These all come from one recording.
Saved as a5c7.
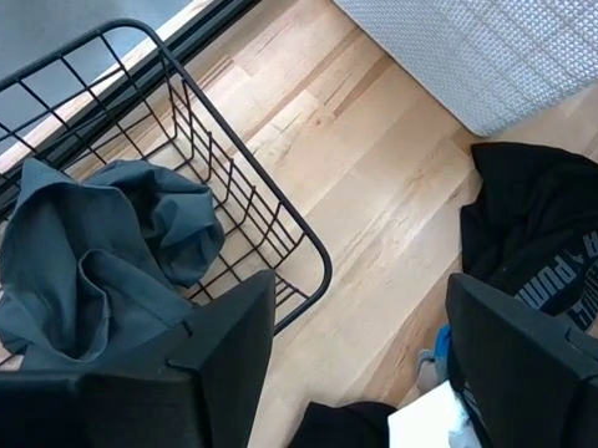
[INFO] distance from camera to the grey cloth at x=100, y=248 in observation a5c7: 10 inches.
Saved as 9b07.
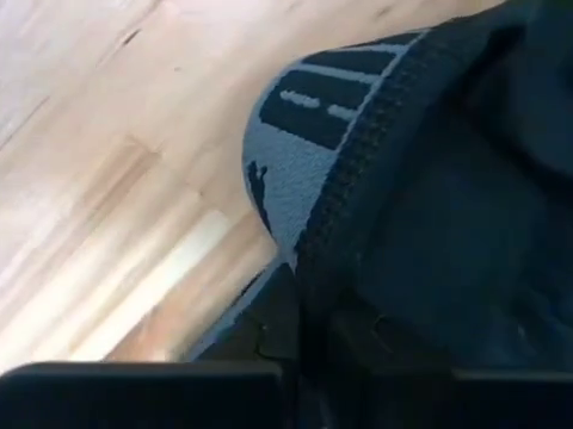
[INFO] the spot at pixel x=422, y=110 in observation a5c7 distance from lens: 16 inches.
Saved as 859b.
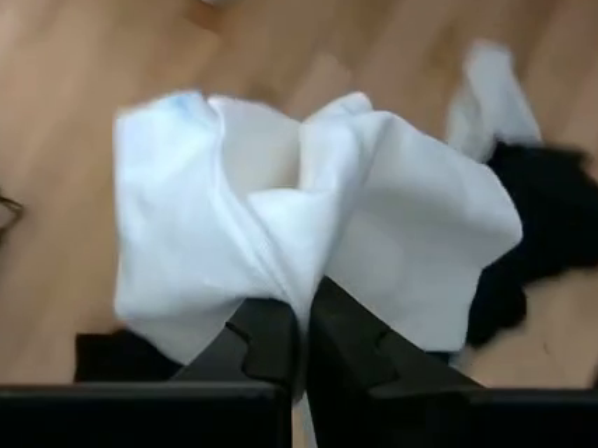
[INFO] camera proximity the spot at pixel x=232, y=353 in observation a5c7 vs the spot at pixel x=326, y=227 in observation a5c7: The spot at pixel x=232, y=353 in observation a5c7.
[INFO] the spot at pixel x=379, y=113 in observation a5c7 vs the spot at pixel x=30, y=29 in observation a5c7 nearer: The spot at pixel x=379, y=113 in observation a5c7.
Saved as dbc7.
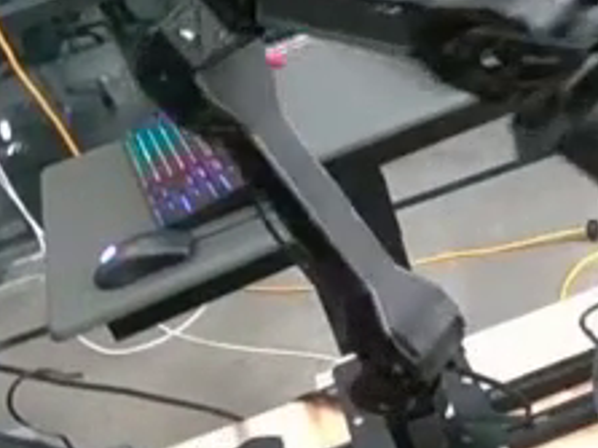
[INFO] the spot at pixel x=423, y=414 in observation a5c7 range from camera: 13 inches.
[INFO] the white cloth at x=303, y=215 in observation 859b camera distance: 4 inches.
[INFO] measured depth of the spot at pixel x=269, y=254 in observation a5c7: 15 inches.
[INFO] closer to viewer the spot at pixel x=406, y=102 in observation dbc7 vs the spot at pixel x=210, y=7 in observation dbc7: The spot at pixel x=210, y=7 in observation dbc7.
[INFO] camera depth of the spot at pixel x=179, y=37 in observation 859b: 15 inches.
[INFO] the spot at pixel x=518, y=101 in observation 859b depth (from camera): 17 inches.
